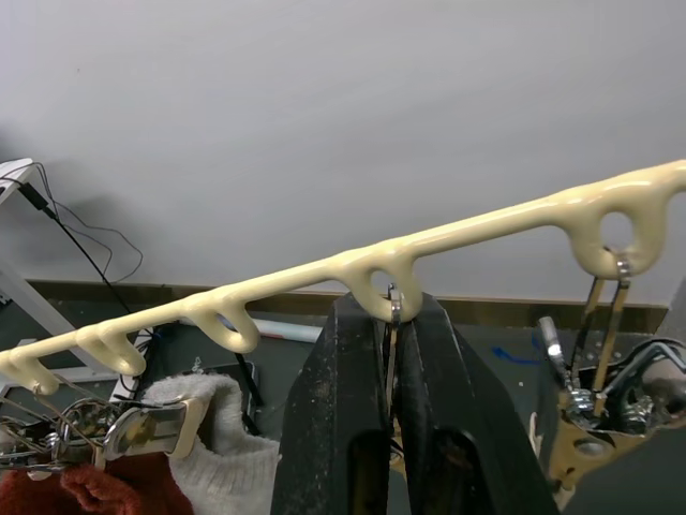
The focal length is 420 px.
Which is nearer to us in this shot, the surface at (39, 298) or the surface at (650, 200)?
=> the surface at (650, 200)
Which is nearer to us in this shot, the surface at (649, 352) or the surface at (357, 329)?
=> the surface at (357, 329)
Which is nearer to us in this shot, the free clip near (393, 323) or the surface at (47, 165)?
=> the free clip near (393, 323)
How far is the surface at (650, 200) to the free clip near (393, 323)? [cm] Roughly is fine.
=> about 5 cm
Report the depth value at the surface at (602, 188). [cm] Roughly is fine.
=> about 7 cm
